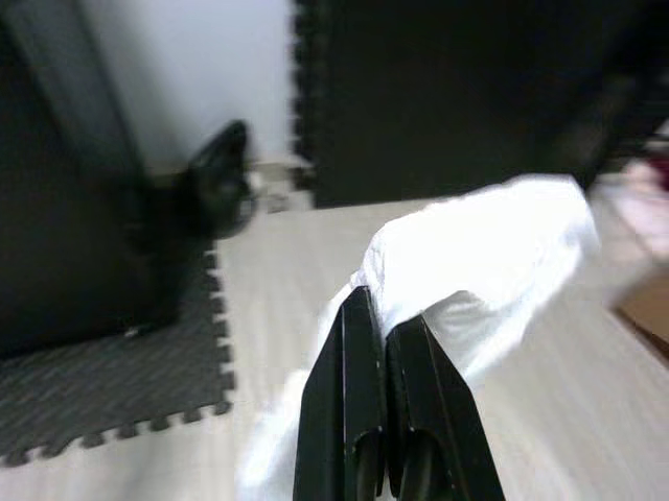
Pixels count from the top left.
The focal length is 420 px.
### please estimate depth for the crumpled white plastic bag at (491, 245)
11.2 centimeters

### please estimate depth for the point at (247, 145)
97.6 centimeters

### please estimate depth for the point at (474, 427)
6.8 centimeters

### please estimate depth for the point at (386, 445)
6.8 centimeters

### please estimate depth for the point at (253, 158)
101.2 centimeters

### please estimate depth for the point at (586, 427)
80.3 centimeters

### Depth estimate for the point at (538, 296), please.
11.4 centimeters

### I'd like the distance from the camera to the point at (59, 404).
75.4 centimeters

